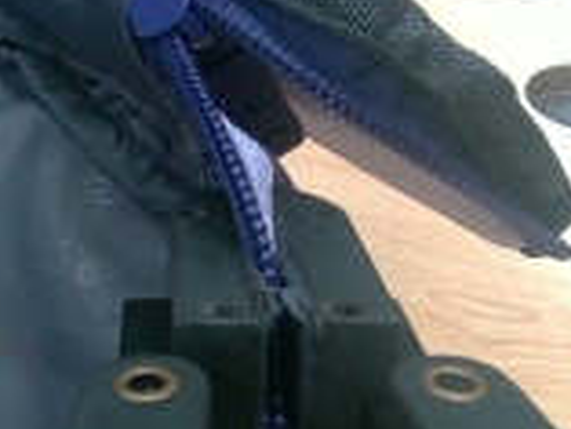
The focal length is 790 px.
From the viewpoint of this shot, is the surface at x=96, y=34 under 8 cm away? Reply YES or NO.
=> NO
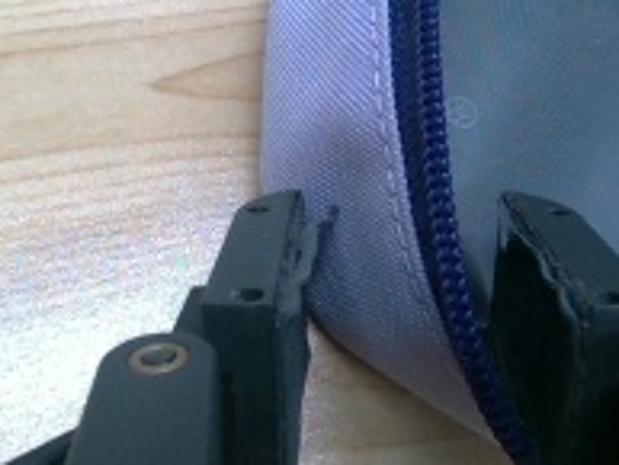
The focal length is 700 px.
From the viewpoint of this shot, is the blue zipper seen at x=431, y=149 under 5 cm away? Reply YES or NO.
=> NO
